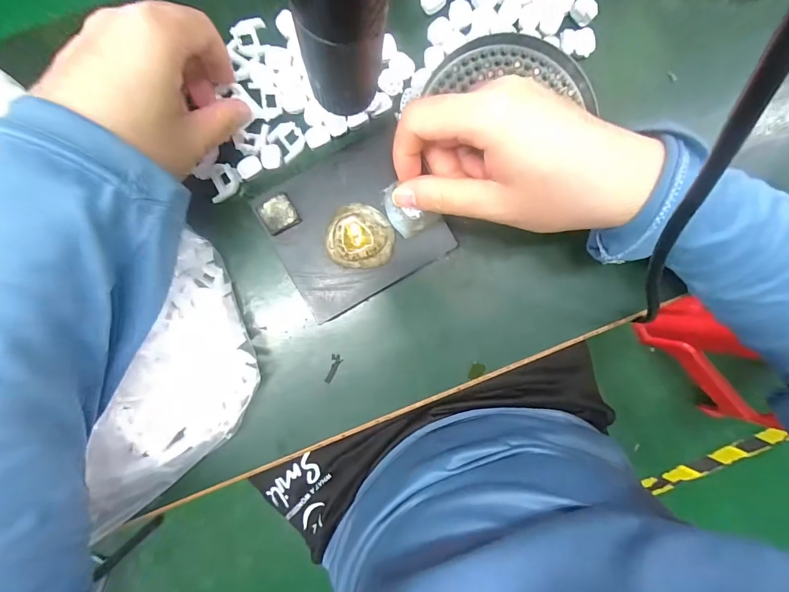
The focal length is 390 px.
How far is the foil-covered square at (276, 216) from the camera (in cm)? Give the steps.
Edges: (268, 198), (288, 229)
True size: about 2.3 cm
Size in the image = sqrt((288 - 268)^2 + (229 - 198)^2) = 37 px
Distance from the camera = focal length * true size / size in the image = 390 * 2.3 / 37 = 24.2 cm
